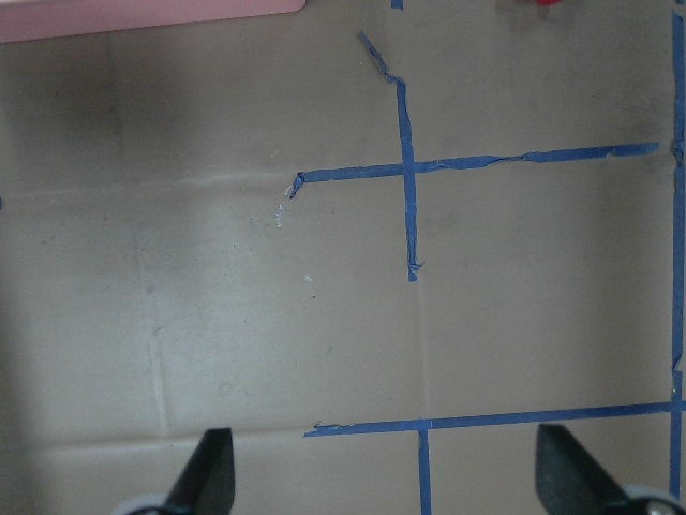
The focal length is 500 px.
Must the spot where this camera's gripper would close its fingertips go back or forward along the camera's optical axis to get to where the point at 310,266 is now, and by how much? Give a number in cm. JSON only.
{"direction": "forward", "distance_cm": 29.7}

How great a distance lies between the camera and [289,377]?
1.547 ft

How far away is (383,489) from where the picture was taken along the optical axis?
48.5 cm

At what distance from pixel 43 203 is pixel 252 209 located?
0.628ft

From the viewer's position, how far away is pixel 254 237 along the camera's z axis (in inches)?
17.89

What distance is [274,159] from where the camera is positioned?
0.45m

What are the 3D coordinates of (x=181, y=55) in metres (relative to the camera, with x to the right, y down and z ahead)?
(-0.142, -0.176, 0.434)

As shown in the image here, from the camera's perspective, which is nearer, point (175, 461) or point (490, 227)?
point (490, 227)

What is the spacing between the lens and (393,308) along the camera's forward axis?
1.512 ft

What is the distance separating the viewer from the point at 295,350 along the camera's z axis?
46.8cm

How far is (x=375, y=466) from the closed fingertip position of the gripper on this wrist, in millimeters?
353

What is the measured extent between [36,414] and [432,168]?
0.44m

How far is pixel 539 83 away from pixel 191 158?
313 millimetres

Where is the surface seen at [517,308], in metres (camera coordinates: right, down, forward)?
(0.158, 0.047, 0.459)

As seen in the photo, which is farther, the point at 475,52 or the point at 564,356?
the point at 564,356

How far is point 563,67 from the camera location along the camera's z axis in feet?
1.41

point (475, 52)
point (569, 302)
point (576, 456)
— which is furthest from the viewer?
point (569, 302)

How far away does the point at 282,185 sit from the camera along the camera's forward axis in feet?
1.47

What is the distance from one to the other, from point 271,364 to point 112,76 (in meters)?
0.29

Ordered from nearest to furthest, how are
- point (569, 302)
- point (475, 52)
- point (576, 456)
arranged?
point (576, 456) < point (475, 52) < point (569, 302)

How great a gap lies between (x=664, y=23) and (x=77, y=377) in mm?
617

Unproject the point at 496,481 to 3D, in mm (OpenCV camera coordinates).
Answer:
(147, 216, 482)

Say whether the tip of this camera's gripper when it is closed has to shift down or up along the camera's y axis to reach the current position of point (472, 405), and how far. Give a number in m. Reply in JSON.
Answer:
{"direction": "down", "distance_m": 0.082}

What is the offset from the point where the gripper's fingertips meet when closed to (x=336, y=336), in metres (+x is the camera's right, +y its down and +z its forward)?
(-0.020, 0.016, 0.305)

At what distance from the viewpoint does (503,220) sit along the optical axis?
448 mm

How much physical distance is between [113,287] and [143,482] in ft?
0.64

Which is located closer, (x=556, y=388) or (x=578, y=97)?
(x=578, y=97)
